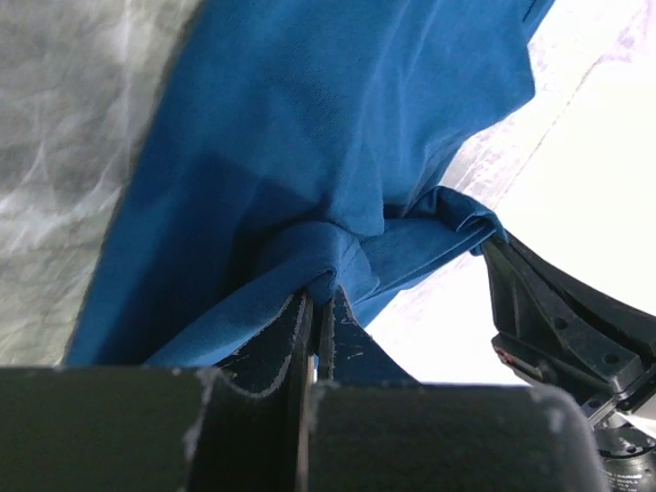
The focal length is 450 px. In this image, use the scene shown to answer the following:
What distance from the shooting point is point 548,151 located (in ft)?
1.85

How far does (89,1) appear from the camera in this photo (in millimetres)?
107

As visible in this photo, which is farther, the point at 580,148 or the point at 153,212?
the point at 580,148

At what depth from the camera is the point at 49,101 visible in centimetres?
11.5

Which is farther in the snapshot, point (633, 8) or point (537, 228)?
point (537, 228)

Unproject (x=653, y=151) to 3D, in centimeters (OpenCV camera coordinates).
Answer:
(38.5, -11.2, 51.0)

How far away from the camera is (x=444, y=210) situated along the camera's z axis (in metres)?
0.29

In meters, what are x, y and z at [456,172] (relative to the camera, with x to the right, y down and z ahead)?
(0.110, -0.063, 0.380)

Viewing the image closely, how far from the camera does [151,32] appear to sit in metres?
0.12

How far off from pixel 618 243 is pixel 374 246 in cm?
50.2

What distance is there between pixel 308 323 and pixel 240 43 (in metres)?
0.08

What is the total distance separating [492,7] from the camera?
223 millimetres

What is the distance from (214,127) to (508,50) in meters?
0.19

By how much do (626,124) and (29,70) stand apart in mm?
584

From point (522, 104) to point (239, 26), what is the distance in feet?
0.69

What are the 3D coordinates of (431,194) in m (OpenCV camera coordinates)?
(0.068, -0.034, 0.292)

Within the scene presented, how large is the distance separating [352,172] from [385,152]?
0.166 feet

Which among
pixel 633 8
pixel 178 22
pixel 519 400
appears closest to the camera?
pixel 519 400

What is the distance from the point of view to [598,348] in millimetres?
243

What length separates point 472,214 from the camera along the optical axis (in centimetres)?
27.5

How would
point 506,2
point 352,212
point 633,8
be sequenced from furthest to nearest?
point 633,8 > point 506,2 > point 352,212

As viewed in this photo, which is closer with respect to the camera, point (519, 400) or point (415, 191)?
point (519, 400)

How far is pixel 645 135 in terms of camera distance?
0.51 m
